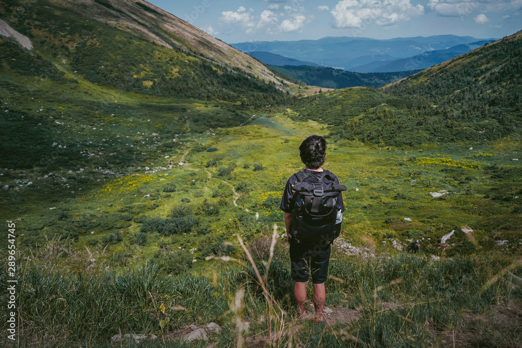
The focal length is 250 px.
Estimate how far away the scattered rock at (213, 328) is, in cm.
300.5
